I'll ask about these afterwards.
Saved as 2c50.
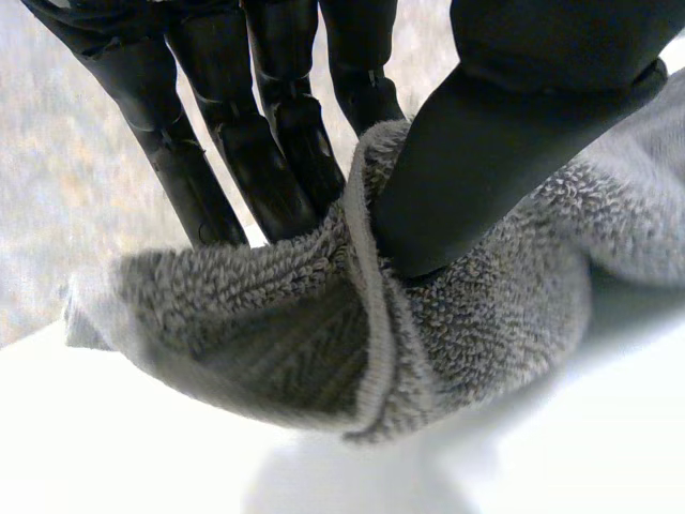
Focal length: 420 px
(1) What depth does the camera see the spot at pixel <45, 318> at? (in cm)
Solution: 58.3 cm
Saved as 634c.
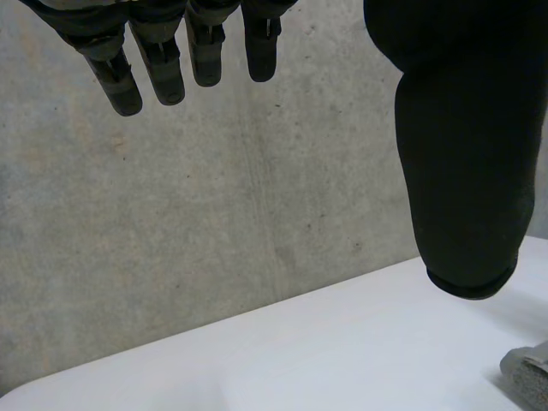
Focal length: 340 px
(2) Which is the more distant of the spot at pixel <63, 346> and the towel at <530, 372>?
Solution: the spot at pixel <63, 346>
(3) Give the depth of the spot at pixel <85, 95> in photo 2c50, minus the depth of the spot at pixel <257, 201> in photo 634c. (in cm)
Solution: -18.5 cm
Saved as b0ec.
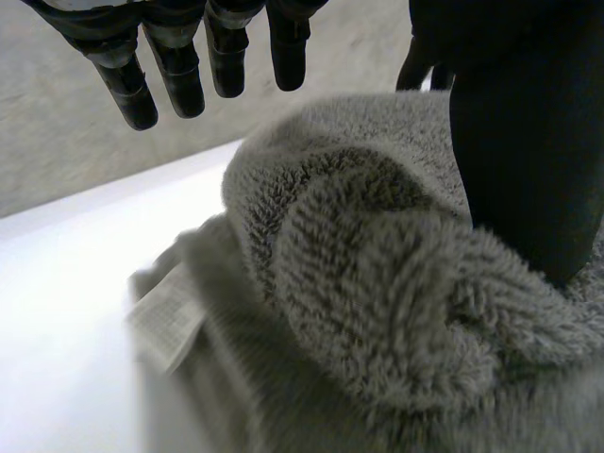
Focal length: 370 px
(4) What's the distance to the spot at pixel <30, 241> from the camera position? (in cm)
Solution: 48.0 cm
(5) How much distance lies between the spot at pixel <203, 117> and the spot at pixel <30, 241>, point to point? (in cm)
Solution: 32.1 cm
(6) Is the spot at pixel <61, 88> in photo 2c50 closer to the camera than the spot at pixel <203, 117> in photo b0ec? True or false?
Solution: true
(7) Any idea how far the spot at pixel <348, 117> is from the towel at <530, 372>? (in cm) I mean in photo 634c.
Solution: 56.8 cm
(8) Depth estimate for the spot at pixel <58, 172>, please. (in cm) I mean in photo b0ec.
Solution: 56.0 cm
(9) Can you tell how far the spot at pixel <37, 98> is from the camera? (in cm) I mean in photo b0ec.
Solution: 52.2 cm
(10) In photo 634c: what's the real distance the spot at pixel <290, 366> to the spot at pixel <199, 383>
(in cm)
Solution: 15.3 cm
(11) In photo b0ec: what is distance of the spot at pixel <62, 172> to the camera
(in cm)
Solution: 56.3 cm
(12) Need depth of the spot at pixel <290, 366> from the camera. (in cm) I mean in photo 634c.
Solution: 54.8 cm
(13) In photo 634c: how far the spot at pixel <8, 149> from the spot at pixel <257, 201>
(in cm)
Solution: 46.0 cm
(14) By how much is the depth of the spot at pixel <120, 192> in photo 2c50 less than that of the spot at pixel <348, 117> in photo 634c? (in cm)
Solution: 18.3 cm
